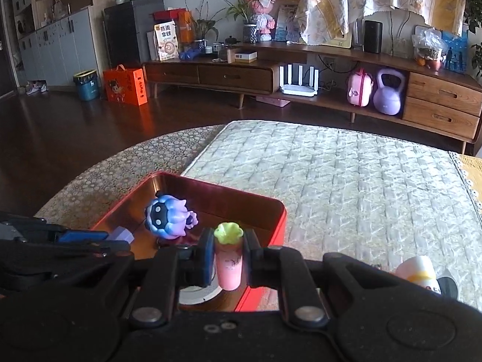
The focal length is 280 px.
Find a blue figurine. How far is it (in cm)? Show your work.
Position in the image: (168, 217)
Edges: (150, 203), (186, 229)
Size in pixels = √((186 - 150)² + (229 - 203)²) = 44 px
Physical size ≈ 5.2 cm
Distance = focal length × physical size / size in pixels = 280 × 5.2 / 44 = 33.1 cm
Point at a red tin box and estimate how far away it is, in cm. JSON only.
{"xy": [217, 204], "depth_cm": 34.3}
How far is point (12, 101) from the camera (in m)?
3.348
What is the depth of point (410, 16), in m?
1.257
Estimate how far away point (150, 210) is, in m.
0.309
